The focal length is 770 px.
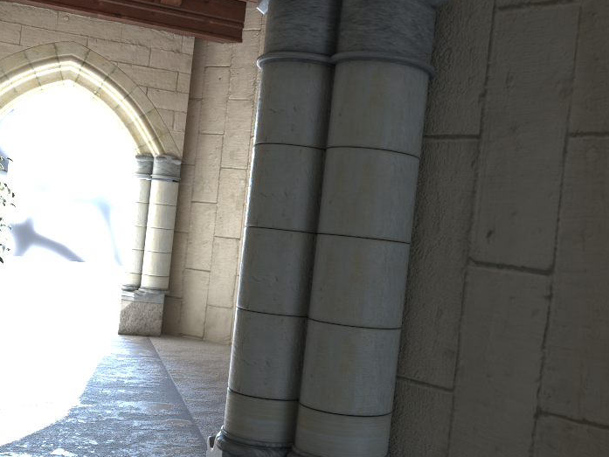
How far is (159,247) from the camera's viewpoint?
24.9 ft

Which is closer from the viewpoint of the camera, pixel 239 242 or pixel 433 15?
pixel 433 15

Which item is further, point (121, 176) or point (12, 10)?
point (121, 176)

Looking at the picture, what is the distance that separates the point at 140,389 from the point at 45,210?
4726mm

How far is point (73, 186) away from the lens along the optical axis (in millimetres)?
9202

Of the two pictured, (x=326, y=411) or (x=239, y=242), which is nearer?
(x=326, y=411)

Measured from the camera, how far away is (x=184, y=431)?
4013 mm

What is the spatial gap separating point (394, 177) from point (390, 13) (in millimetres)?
421

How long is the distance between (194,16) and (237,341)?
19.5ft

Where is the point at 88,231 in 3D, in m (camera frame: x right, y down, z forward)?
(-2.52, 0.05, 9.25)

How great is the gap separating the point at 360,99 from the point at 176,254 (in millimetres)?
6071

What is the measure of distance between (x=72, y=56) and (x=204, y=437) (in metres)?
4.68

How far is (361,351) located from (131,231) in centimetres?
602

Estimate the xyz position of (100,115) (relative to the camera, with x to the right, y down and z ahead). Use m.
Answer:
(-2.38, -1.31, 9.28)

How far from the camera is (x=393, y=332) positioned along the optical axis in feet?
6.70

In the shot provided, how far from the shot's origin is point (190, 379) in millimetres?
5486

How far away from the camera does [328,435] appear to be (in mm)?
1995

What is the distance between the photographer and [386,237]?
79.2 inches

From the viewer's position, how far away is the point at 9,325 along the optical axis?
7345mm

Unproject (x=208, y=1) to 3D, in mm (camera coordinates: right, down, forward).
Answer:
(-913, -2169, 7605)

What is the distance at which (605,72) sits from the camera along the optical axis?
181 centimetres

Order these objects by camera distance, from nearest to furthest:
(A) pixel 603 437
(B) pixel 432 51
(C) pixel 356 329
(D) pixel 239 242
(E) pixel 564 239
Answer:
(A) pixel 603 437 < (E) pixel 564 239 < (C) pixel 356 329 < (B) pixel 432 51 < (D) pixel 239 242

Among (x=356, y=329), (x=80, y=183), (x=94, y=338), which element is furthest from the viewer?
(x=80, y=183)
